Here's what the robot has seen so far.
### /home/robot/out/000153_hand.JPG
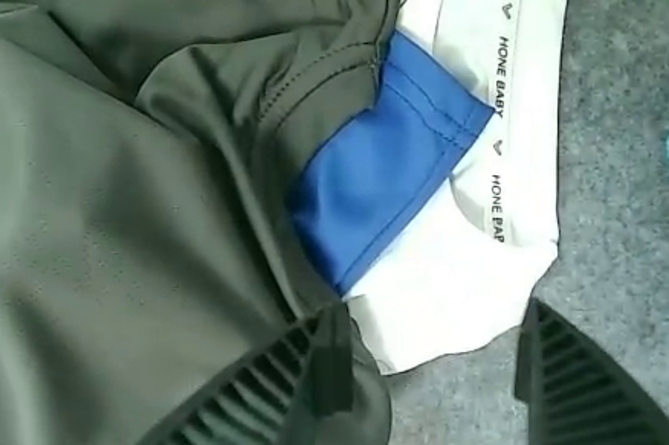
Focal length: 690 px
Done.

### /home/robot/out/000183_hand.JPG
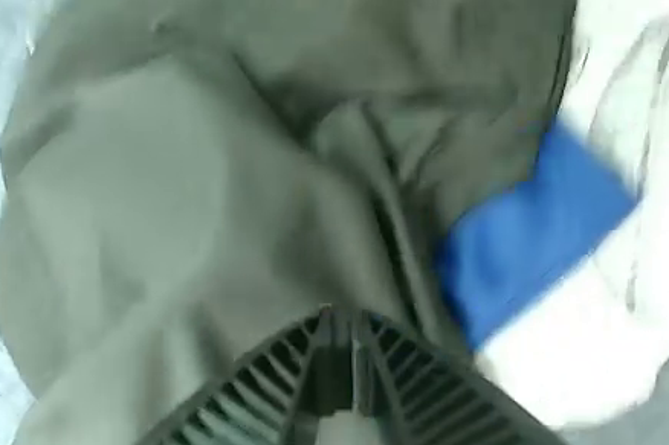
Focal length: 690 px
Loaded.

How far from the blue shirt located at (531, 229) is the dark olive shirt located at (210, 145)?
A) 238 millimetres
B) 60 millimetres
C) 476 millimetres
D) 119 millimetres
D
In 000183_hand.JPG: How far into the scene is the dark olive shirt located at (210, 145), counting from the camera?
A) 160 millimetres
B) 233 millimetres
B
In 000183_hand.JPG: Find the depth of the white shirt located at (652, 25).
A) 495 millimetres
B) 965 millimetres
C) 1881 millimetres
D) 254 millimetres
D
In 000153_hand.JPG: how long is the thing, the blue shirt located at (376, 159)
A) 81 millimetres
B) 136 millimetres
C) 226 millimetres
A
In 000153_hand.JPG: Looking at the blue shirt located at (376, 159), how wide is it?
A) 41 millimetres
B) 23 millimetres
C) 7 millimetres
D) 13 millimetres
A
